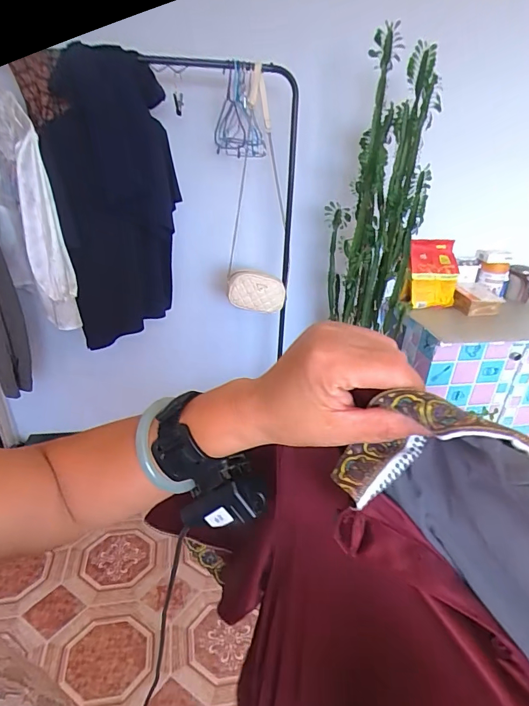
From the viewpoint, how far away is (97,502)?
317 mm

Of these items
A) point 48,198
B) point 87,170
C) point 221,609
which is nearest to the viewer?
point 221,609

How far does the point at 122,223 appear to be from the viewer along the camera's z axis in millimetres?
1345

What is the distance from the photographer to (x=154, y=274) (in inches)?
56.22

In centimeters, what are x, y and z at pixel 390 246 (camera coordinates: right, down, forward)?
(37.3, -31.7, 125.8)

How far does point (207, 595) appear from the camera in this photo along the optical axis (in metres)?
1.361

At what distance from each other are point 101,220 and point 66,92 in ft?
1.191

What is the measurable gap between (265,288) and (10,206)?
2.717 ft

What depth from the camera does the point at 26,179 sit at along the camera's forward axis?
3.427ft

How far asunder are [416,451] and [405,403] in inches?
1.53

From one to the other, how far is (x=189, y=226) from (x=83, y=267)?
0.395 m

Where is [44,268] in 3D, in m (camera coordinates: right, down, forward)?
(-0.574, -0.220, 1.109)

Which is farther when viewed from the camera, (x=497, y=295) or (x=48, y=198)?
(x=497, y=295)

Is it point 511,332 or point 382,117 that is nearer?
point 382,117

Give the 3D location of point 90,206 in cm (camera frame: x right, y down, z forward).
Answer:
(-54.9, -46.1, 133.9)

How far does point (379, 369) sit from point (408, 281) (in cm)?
126.8

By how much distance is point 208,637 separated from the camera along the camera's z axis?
125.6cm

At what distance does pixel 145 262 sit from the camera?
1.409 m

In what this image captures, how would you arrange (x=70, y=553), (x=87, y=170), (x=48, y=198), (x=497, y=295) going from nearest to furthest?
(x=48, y=198)
(x=87, y=170)
(x=70, y=553)
(x=497, y=295)

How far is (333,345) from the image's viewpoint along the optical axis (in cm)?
22.7

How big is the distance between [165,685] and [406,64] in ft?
5.656

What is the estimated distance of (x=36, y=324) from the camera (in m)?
1.646

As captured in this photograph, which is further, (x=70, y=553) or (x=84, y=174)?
(x=70, y=553)
